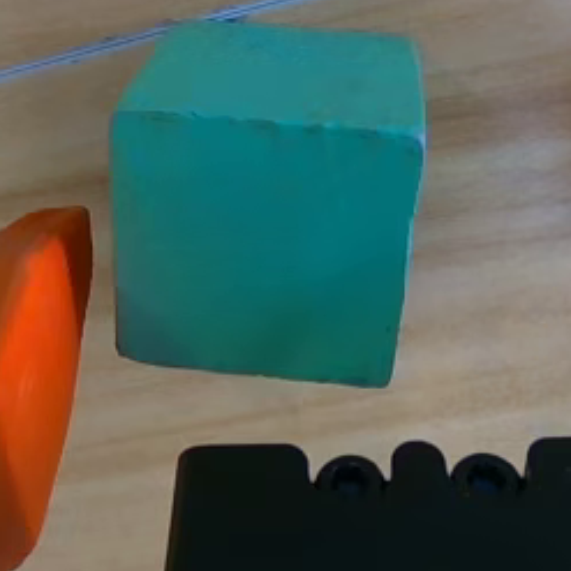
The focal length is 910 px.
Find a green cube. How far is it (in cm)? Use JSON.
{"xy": [269, 142], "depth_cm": 11.5}
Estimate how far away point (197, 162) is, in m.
0.117
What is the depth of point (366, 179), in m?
0.116
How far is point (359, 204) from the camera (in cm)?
11.8
